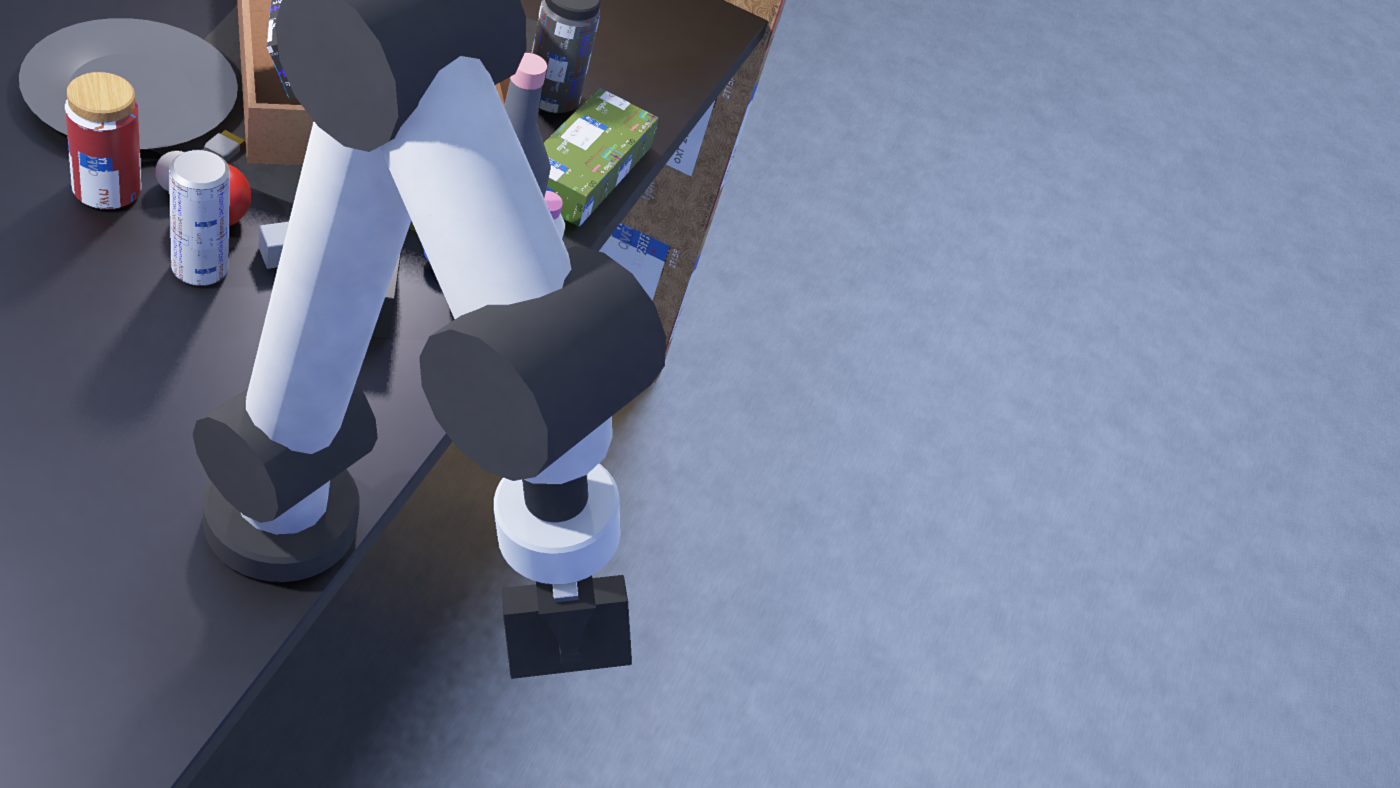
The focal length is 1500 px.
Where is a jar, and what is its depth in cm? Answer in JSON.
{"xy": [103, 140], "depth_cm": 143.2}
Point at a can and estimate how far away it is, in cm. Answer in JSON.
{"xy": [199, 217], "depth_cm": 139.6}
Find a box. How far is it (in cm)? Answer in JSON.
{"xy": [542, 645], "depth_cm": 109.6}
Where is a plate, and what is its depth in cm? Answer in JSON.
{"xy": [148, 58], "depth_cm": 165.7}
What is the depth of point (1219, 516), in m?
2.66
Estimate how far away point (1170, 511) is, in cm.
263.9
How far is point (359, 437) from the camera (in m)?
1.23
